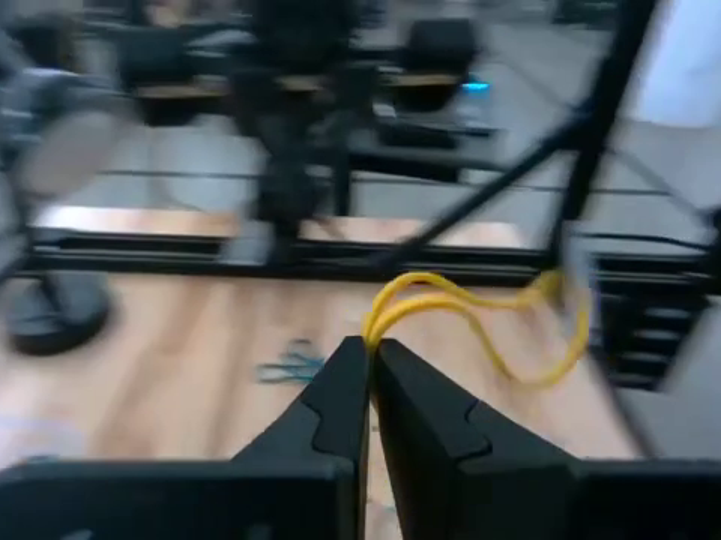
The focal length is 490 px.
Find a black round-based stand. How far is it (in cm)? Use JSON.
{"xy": [59, 312], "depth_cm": 55.7}
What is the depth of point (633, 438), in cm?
46.2
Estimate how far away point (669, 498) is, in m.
0.035
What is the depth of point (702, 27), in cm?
308.8
